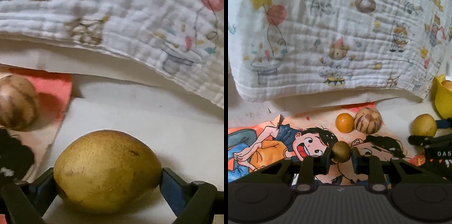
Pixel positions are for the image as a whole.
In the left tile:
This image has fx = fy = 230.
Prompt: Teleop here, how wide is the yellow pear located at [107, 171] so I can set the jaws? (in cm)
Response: Around 5.5 centimeters, I'd say.

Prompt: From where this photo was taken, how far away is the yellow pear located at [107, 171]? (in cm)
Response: 11.3 centimeters.

